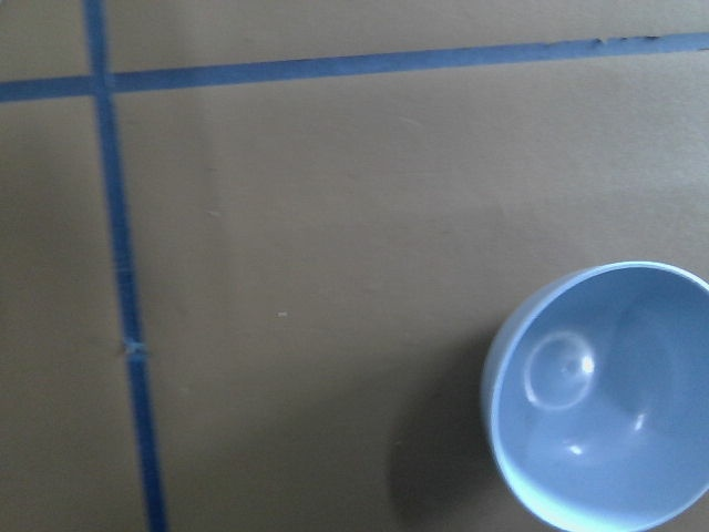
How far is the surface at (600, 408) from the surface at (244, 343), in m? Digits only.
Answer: 0.191
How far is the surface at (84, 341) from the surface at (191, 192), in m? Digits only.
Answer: 0.093
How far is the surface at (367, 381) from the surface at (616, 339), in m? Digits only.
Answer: 0.133
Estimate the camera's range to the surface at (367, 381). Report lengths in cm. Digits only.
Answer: 28.0
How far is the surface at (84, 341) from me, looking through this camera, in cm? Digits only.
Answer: 26.0
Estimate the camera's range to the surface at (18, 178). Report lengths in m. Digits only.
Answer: 0.251
